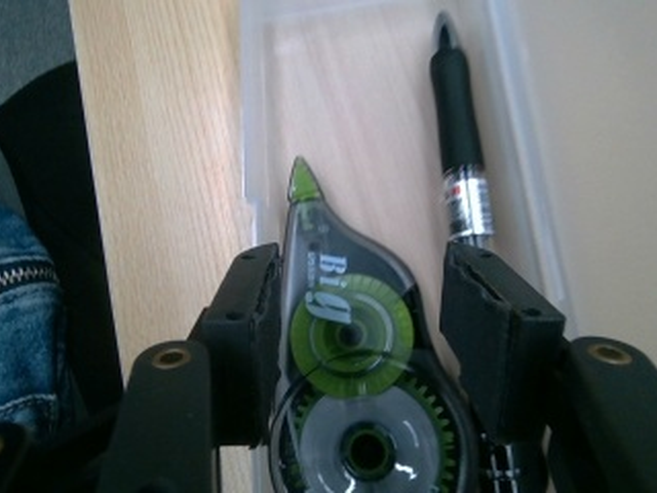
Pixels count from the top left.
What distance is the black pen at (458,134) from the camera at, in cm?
12.9 cm
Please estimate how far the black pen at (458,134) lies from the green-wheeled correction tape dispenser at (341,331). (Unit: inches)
2.8 in
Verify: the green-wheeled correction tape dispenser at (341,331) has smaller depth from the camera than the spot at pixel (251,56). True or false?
True
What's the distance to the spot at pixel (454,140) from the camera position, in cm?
12.9 cm
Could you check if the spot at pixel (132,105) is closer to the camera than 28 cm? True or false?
True
